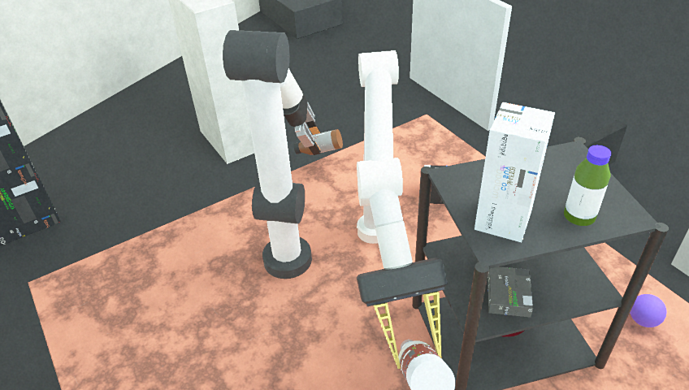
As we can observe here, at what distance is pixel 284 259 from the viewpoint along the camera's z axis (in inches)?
52.09

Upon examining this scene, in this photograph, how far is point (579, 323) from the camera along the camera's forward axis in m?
1.217

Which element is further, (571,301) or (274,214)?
(274,214)

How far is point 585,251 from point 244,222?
31.43 inches

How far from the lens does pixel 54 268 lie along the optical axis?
2636 millimetres

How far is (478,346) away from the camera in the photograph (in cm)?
117.7

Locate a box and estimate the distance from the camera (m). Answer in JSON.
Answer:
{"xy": [512, 170], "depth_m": 0.806}

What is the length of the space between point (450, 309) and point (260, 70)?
637 millimetres

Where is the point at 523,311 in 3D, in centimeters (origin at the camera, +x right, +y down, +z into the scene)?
(30.3, 19.7, 99.5)

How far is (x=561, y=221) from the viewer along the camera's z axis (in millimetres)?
912

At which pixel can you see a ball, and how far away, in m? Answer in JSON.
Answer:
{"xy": [648, 310], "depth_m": 1.165}

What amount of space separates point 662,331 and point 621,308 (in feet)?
0.840

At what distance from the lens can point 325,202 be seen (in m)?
1.523

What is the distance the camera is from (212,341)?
1217mm

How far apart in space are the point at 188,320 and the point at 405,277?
0.585m

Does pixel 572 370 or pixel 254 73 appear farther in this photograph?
pixel 572 370

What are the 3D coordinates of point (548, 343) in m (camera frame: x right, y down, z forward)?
(0.407, 0.296, 1.177)

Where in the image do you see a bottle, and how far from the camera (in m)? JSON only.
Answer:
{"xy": [424, 367], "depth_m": 0.790}

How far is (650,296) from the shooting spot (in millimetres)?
1184

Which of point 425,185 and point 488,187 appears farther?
point 425,185
